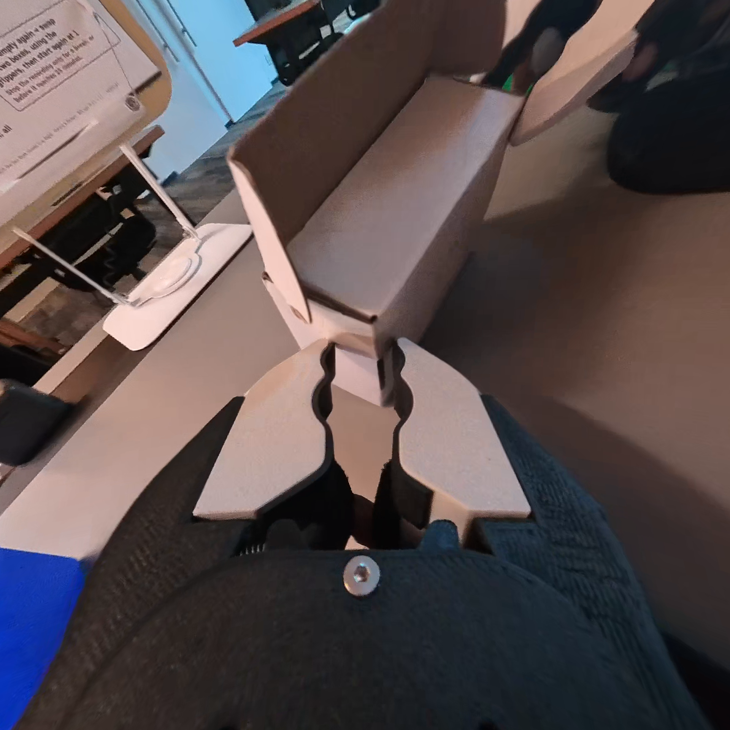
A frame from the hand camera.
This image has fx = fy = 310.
**Question:** Is the gap between the camera and the surface at [147, 354] smaller than 0.83 m?
**Answer:** Yep.

**Question:** Please report the distance between the lens and the surface at [553, 242]. Round it.
**Answer:** 0.22 m.

**Question:** I need the actual distance from the surface at [147, 354] to the surface at [294, 399], not the on-screen one. Round it.
**Answer:** 0.35 m.

